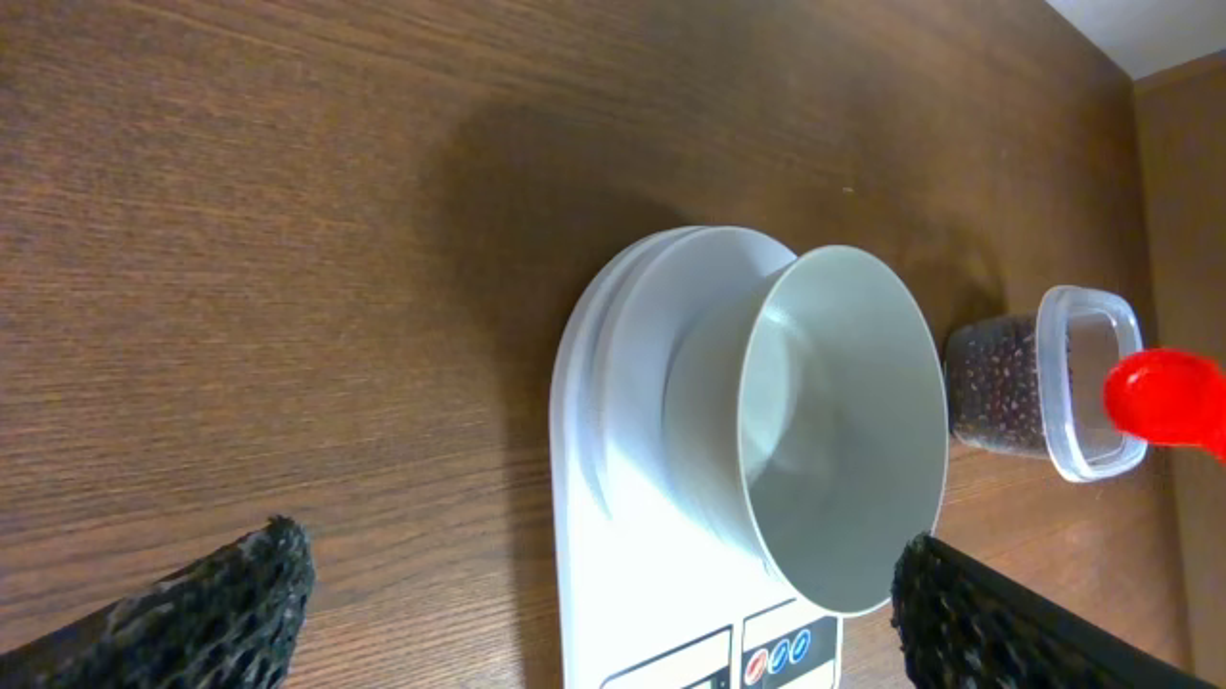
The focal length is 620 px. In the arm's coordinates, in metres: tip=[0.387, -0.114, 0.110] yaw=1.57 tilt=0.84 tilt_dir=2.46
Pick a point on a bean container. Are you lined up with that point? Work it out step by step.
Bean container: at (1031, 362)
Where the gripper would land if it went straight down: (383, 500)
Gap right in the picture: about 0.346 m
Gap up in the picture: about 0.067 m
Picture right, in the arm's axes = (cos(yaw), sin(yaw)) = (cos(1.57), sin(1.57)) = (0.001, 1.000)
Picture up, in the arm's axes = (-sin(yaw), cos(yaw)) = (-1.000, 0.001)
Move = gap right * picture right + gap up * picture up = 0.346 * (0.001, 1.000) + 0.067 * (-1.000, 0.001) = (-0.067, 0.346) m
Target = tip + move = (0.387, -0.114) + (-0.067, 0.346) = (0.320, 0.232) m
Distance to move = sqrt((-0.067)^2 + 0.346^2) = 0.352 m
Lined up (within 0.02 m)? 0.352 >= 0.02, so no
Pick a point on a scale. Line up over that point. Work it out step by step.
Scale: at (682, 621)
Where the gripper would land if it went straight down: (383, 500)
Gap right in the picture: about 0.109 m
Gap up in the picture: about -0.048 m
Picture right, in the arm's axes = (cos(yaw), sin(yaw)) = (cos(1.57), sin(1.57)) = (0.001, 1.000)
Picture up, in the arm's axes = (-sin(yaw), cos(yaw)) = (-1.000, 0.001)
Move = gap right * picture right + gap up * picture up = 0.109 * (0.001, 1.000) + (-0.048) * (-1.000, 0.001) = (0.048, 0.109) m
Target = tip + move = (0.387, -0.114) + (0.048, 0.109) = (0.435, -0.005) m
Distance to move = sqrt(0.048^2 + 0.109^2) = 0.119 m
Lined up before moving (within 0.02 m)? 0.119 >= 0.02, so no
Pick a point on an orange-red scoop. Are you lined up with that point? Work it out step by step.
Orange-red scoop: at (1163, 389)
Where the gripper would land if it went straight down: (383, 500)
Gap right in the picture: about 0.403 m
Gap up in the picture: about 0.052 m
Picture right, in the arm's axes = (cos(yaw), sin(yaw)) = (cos(1.57), sin(1.57)) = (0.001, 1.000)
Picture up, in the arm's axes = (-sin(yaw), cos(yaw)) = (-1.000, 0.001)
Move = gap right * picture right + gap up * picture up = 0.403 * (0.001, 1.000) + 0.052 * (-1.000, 0.001) = (-0.052, 0.403) m
Target = tip + move = (0.387, -0.114) + (-0.052, 0.403) = (0.335, 0.289) m
Distance to move = sqrt((-0.052)^2 + 0.403^2) = 0.406 m
Lined up (within 0.02 m)? 0.406 >= 0.02, so no
